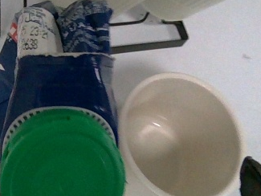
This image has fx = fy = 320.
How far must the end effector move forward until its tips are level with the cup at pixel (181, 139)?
approx. 0.158 meters
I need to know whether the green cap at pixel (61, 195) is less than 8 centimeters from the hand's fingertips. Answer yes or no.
yes
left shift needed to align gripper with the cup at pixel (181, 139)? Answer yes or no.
no
